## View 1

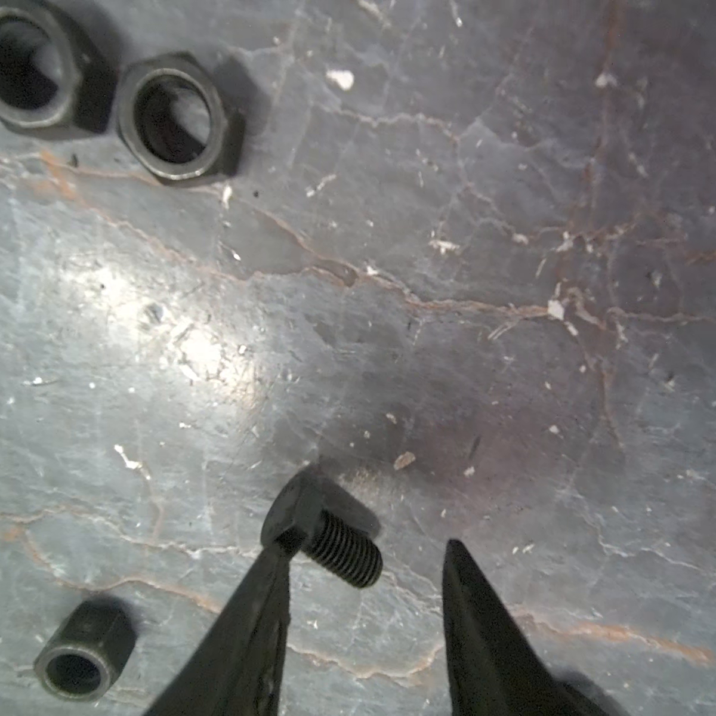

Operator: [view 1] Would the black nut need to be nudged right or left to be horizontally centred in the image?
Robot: Right
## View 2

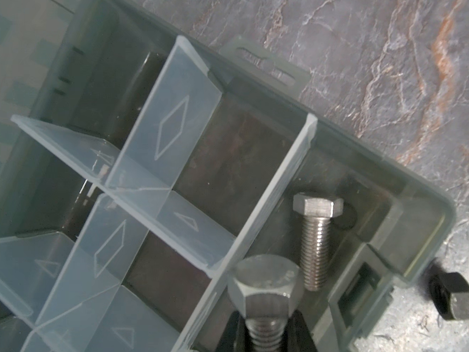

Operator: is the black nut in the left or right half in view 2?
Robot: Right
